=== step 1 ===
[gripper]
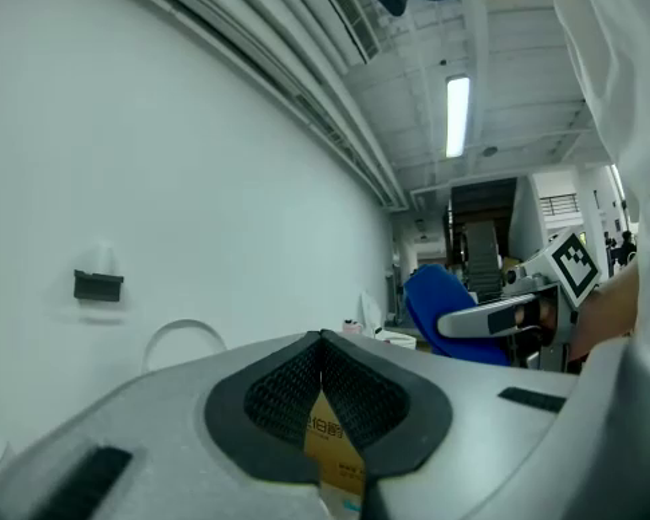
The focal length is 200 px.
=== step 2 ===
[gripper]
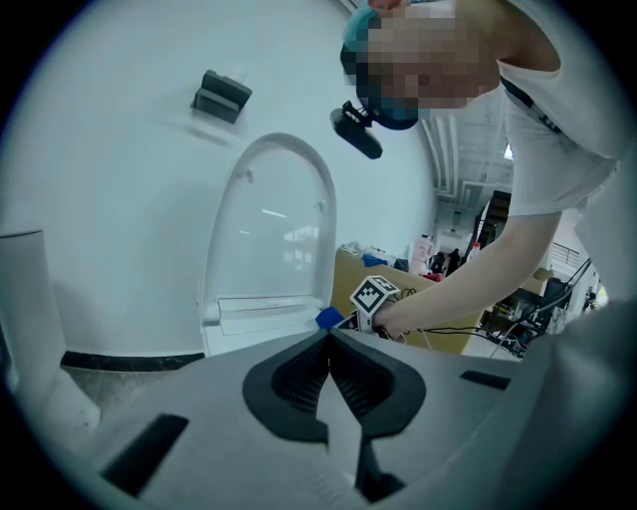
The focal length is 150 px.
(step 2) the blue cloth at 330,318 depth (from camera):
0.39 m.
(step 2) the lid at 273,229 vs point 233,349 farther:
The lid at 273,229.
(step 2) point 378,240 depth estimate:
1.28 m.
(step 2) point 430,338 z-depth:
0.51 m.
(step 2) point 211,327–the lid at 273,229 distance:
0.28 m.
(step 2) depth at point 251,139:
0.43 m.
